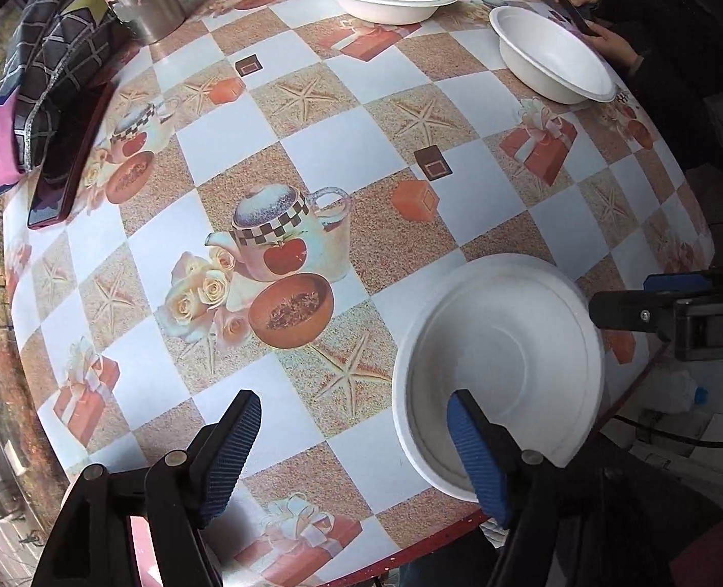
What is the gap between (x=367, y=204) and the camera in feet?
0.64

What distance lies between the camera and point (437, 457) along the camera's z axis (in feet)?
0.53

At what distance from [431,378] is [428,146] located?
6.20 inches

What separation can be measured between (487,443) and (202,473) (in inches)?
3.07

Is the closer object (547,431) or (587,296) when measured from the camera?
(547,431)

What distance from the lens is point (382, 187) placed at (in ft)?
0.64

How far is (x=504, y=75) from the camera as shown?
0.22m

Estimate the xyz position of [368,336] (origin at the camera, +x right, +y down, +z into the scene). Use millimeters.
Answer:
(4, 25, 185)

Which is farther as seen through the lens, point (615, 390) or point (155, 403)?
point (615, 390)

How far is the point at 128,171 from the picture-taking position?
18.4cm

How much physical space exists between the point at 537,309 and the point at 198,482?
200 millimetres

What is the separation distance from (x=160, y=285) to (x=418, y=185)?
0.607ft

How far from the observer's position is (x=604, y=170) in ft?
0.72

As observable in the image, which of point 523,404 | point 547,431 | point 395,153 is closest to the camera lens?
point 547,431

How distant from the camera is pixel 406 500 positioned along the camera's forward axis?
0.17 metres

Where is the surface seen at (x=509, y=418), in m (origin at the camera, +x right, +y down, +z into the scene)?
(0.099, 0.081, 0.178)

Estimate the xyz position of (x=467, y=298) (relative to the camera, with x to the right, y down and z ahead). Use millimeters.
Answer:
(63, 2, 179)

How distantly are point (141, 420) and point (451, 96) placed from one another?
33.9 centimetres

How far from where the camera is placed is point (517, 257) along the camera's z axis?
0.520ft

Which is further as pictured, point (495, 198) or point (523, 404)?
point (495, 198)

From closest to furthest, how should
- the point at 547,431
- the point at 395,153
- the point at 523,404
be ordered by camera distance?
the point at 547,431, the point at 523,404, the point at 395,153

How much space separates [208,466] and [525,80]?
13.65 inches

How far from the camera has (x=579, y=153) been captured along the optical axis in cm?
21.9
